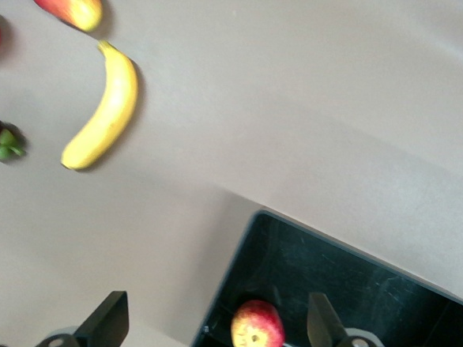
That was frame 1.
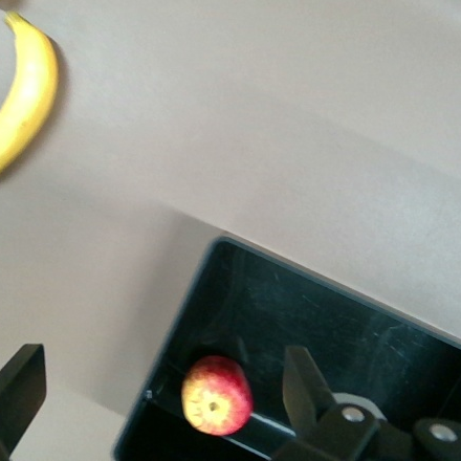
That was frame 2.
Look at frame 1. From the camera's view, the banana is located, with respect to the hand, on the left.
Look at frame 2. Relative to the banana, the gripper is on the right.
